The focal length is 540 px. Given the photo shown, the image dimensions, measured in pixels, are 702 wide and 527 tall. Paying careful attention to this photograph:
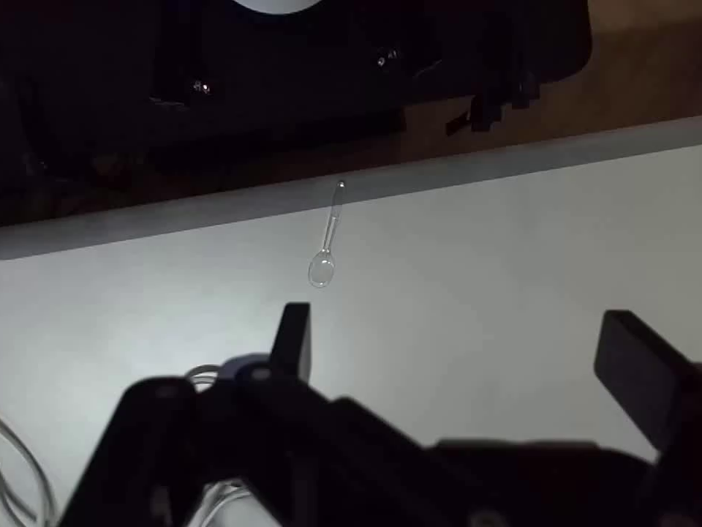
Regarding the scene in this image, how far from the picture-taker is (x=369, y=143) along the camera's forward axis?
50.57 inches

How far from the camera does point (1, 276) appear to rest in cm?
57.2

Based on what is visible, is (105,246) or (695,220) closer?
(105,246)

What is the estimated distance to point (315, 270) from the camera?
1.999 feet

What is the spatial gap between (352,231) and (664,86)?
1.215m

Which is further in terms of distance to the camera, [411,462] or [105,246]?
[105,246]

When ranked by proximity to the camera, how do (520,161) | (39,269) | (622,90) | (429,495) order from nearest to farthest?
(429,495) < (39,269) < (520,161) < (622,90)

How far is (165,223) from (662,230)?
588 mm

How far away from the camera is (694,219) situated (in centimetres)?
66.0

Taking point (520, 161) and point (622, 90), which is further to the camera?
point (622, 90)

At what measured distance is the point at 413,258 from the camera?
2.040 feet

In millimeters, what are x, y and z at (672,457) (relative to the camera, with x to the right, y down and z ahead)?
(51, 31, 85)

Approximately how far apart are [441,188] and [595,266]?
8.48 inches

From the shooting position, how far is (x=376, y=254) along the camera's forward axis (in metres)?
0.616

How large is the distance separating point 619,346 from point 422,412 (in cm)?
51.5

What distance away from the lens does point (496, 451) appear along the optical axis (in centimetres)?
9.6

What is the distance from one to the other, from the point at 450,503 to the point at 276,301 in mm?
544

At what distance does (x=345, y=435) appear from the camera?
0.291ft

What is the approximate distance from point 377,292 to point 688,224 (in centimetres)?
39.7

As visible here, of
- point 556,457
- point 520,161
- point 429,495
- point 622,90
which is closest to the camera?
point 429,495

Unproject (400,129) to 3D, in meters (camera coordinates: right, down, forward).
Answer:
(0.119, -0.322, 1.287)

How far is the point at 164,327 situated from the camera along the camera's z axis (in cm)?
59.5

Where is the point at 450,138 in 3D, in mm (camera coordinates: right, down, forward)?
(245, -308, 1324)
